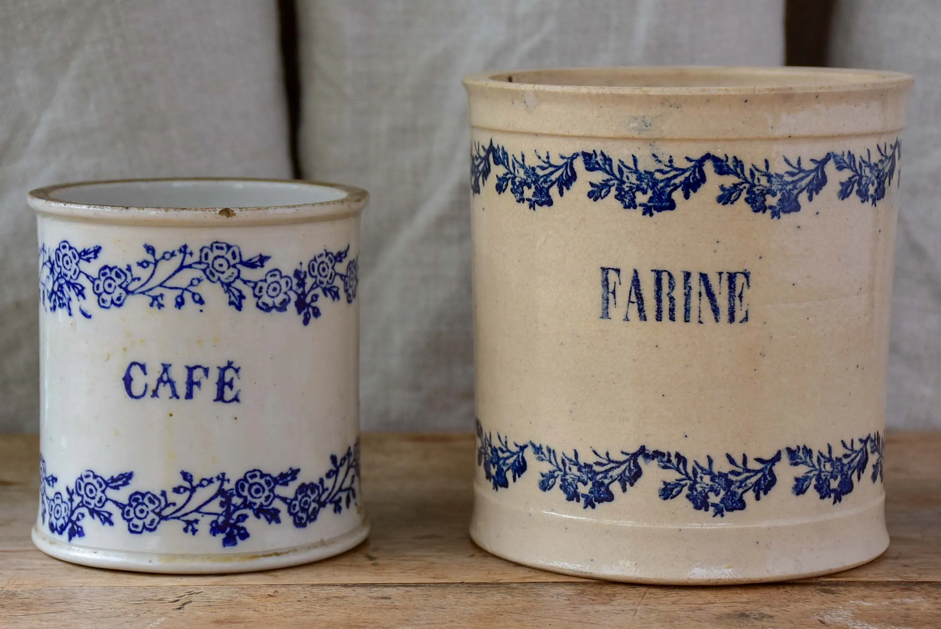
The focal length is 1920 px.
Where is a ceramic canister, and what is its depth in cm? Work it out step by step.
Position in the image: (682, 316)
Endpoints: (675, 580), (690, 68)
Size in the image = √((690 − 675)² + (580 − 68)²) = 512 px
Physical size ≈ 16.5 cm
Distance = focal length × physical size ÷ size in the image = 1920 × 16.5 ÷ 512 = 61.9 cm
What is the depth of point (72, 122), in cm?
79.3
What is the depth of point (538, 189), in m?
0.623
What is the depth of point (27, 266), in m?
0.810
